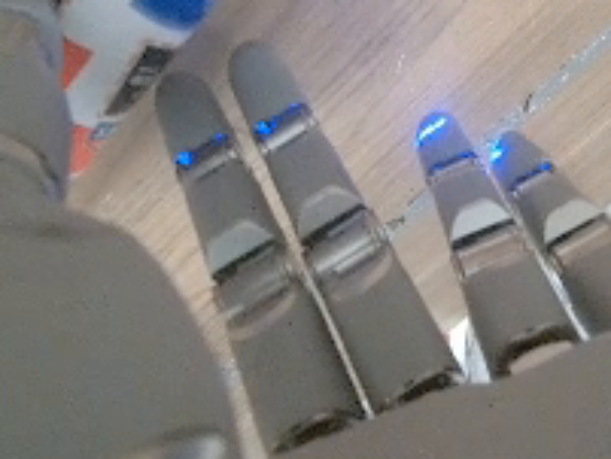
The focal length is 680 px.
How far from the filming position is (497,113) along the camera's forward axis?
0.966ft

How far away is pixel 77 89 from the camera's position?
0.446 feet

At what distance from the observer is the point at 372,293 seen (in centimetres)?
10.8

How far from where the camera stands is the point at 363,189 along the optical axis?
28.9cm

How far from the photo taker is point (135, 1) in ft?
0.420

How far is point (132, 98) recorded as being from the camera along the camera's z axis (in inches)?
5.60

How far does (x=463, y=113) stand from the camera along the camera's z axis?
28.0cm
